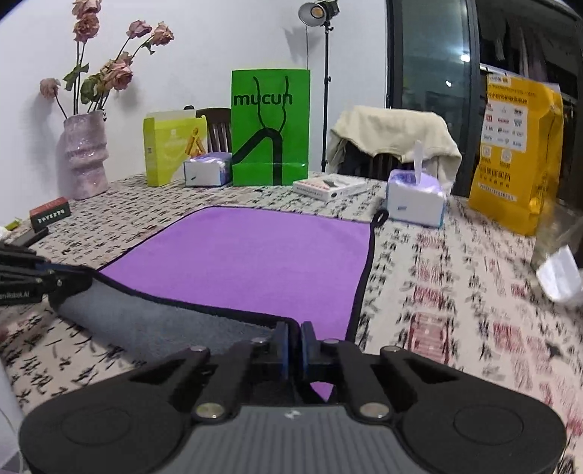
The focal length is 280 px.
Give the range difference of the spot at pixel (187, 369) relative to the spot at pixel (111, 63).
-44.9 cm.
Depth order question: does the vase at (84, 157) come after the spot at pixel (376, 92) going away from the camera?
No.
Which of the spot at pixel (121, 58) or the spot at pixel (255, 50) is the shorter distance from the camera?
The spot at pixel (121, 58).
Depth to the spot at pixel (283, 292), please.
24.6 cm.
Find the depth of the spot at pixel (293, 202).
50.9 cm.
